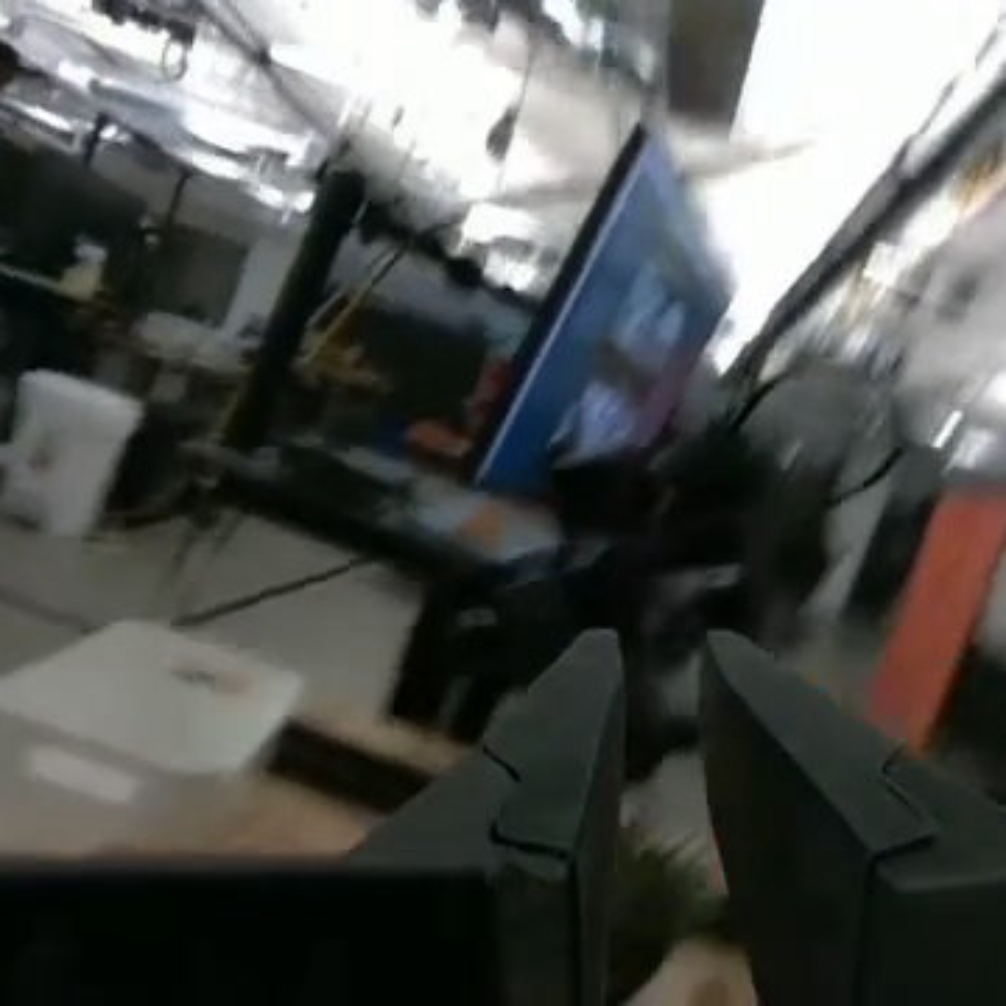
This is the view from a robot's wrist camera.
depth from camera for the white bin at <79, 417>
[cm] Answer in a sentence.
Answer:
The distance from the camera to the white bin at <79, 417> is 354.1 cm.
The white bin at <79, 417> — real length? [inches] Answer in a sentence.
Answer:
The true length of the white bin at <79, 417>, not its pixel size, is 23.7 in.
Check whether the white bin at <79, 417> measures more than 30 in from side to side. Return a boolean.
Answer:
false
